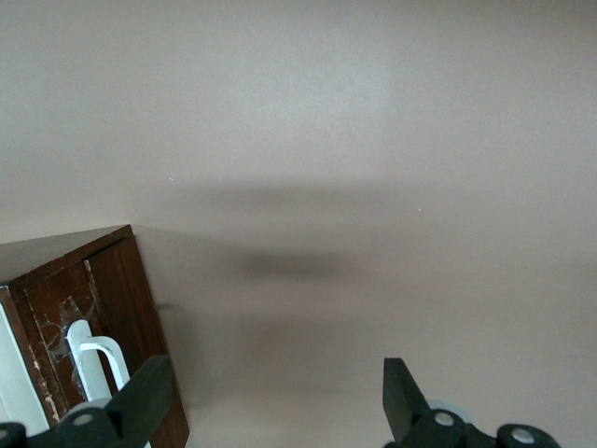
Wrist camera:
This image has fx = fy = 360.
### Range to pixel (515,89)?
Approx. 44.0 cm.

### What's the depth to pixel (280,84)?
Approx. 44.2 cm.

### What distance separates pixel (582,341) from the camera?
Approx. 53.0 cm.

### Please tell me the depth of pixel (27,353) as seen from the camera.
Approx. 30.6 cm.

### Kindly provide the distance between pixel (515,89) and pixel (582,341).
Approx. 38.0 cm.

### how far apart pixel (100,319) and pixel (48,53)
Approx. 32.7 cm.

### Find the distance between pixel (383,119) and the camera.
Approx. 45.1 cm.

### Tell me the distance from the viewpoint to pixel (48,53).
Approx. 43.7 cm.

